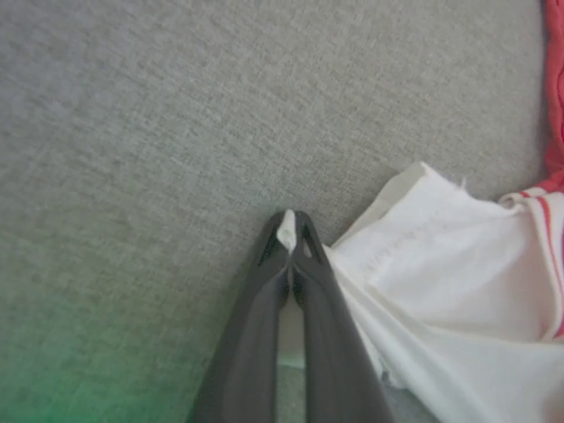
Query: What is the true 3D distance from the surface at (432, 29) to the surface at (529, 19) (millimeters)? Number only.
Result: 58
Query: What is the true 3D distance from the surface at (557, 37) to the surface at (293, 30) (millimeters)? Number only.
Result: 128
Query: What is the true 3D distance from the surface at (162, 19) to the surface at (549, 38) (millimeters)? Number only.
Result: 161
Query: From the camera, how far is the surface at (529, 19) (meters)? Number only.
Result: 0.113
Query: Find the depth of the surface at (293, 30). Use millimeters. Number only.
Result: 81
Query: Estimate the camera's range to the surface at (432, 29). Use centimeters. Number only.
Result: 9.7
